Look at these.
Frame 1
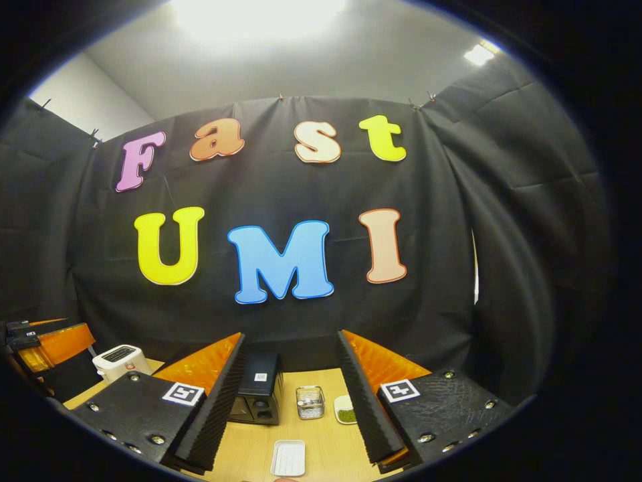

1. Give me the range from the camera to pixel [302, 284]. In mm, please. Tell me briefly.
Approximately 679 mm.
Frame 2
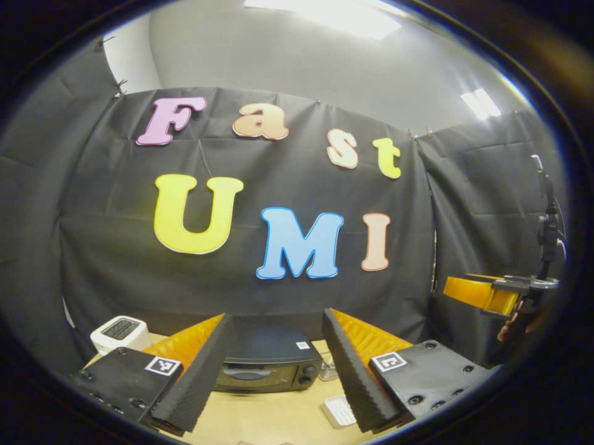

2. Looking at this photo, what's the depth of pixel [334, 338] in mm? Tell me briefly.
Depth: 106 mm.
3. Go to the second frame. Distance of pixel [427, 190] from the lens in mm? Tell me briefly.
The depth is 926 mm.
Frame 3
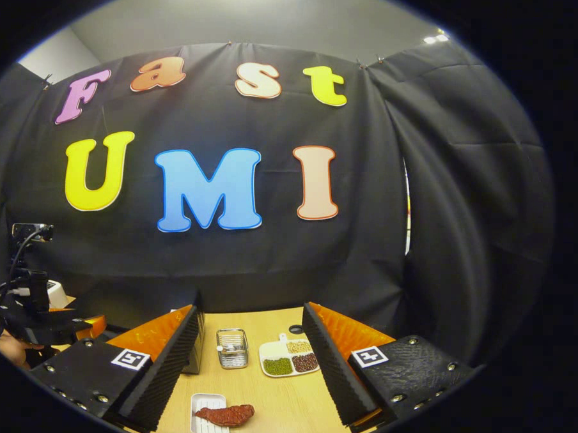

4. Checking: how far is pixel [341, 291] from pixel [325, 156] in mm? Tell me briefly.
About 570 mm apart.
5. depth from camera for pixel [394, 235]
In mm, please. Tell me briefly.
I'd estimate 747 mm.
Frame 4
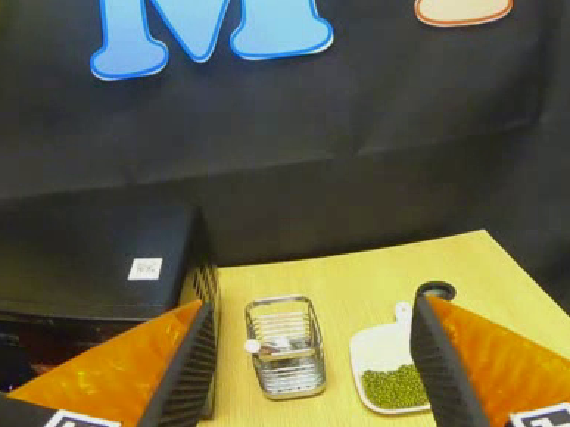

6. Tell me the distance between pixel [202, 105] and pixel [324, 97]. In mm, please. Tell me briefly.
About 165 mm, straight-line.
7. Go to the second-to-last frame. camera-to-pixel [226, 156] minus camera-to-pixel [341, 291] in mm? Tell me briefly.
My estimate is -144 mm.
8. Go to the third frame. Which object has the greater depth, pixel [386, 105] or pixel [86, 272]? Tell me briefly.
Pixel [386, 105].
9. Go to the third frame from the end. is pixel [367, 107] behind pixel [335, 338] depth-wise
Yes.
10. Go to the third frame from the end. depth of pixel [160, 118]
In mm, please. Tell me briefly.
I'd estimate 646 mm.
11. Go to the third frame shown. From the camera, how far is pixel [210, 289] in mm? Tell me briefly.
Estimated at 595 mm.
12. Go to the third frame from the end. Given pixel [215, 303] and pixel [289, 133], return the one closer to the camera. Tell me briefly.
Pixel [215, 303] is nearer the lens.
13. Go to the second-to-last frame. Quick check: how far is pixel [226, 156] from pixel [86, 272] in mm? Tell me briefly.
My estimate is 709 mm.
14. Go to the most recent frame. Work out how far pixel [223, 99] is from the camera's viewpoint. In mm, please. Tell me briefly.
Depth: 601 mm.
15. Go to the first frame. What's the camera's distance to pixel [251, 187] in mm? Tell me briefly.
693 mm.
